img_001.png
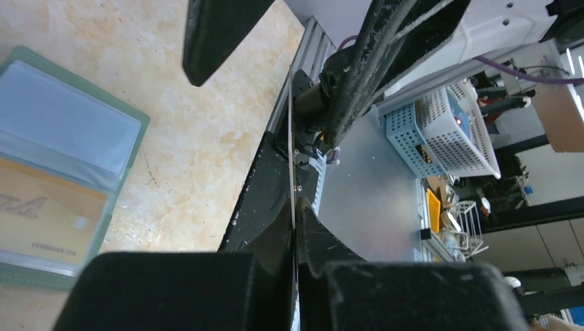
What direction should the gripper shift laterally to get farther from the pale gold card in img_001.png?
right
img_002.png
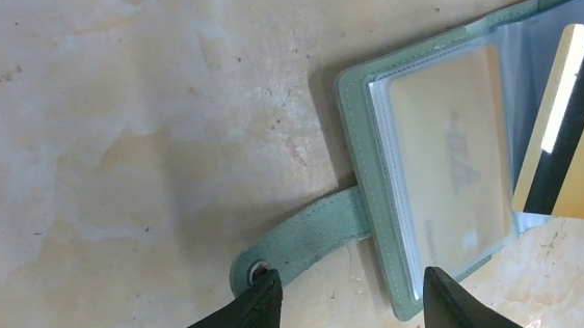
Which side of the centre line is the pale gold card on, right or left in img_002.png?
right
